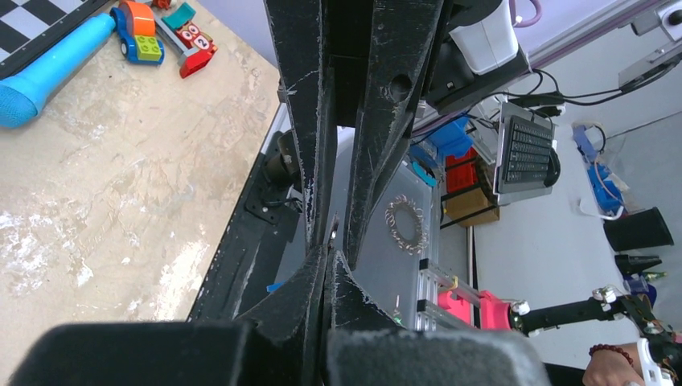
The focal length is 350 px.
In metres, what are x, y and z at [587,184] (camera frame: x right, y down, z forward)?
(1.796, -0.085, 2.550)

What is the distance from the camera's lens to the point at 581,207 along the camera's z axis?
247.0 centimetres

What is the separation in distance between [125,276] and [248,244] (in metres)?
0.188

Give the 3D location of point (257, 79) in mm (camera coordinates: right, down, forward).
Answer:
(-192, -253, 746)

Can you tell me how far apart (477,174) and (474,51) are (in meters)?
1.932

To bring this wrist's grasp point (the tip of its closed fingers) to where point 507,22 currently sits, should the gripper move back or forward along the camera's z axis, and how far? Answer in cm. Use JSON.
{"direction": "forward", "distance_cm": 18.6}

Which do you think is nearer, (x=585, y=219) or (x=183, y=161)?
(x=183, y=161)

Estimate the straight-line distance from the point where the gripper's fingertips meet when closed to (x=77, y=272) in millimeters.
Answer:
432

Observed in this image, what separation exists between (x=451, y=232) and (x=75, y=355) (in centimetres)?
290.3

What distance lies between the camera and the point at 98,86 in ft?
1.681

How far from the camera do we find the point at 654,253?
7.307 feet

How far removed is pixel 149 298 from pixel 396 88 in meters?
0.482

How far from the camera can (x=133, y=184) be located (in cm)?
50.1

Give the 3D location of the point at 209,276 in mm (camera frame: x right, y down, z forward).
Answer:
(-212, 124, 533)

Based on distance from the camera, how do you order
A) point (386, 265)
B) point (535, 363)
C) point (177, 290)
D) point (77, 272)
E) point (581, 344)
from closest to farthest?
1. point (535, 363)
2. point (77, 272)
3. point (177, 290)
4. point (386, 265)
5. point (581, 344)

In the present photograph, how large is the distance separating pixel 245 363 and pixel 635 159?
350.3cm

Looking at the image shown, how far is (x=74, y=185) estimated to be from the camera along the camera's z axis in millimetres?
450

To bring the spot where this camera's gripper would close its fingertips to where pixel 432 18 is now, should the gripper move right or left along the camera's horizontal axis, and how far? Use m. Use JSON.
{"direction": "right", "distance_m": 0.035}

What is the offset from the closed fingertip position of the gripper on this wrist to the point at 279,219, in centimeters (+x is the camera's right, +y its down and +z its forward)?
(-11.8, 1.9, 50.5)

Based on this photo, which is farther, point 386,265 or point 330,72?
point 386,265

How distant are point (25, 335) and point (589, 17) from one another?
95.8 cm

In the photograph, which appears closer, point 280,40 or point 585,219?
point 280,40

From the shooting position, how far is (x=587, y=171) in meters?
2.637

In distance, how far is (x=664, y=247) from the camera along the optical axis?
2.231 meters

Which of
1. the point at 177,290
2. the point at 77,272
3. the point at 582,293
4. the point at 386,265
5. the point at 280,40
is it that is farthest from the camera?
the point at 582,293

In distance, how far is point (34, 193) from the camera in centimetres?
42.0

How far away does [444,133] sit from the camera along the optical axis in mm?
1146
